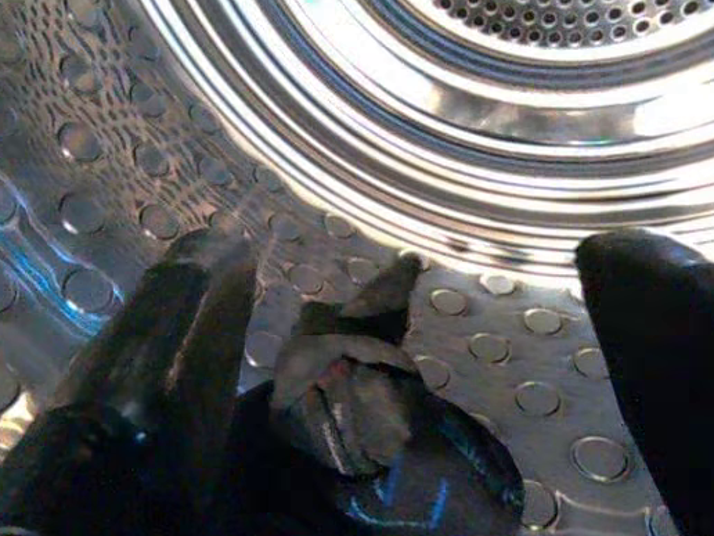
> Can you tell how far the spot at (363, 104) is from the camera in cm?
Somewhere near 42.4 centimeters.
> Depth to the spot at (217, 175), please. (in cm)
The camera is 39.2 centimeters from the spot at (217, 175).
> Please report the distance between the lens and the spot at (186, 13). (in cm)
That's 37.9 centimeters.
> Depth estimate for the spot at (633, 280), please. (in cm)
The spot at (633, 280) sits about 8.8 centimeters away.
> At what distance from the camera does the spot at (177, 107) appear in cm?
The spot at (177, 107) sits about 38.5 centimeters away.
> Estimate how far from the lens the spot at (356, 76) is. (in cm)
I'd estimate 42.0 centimeters.
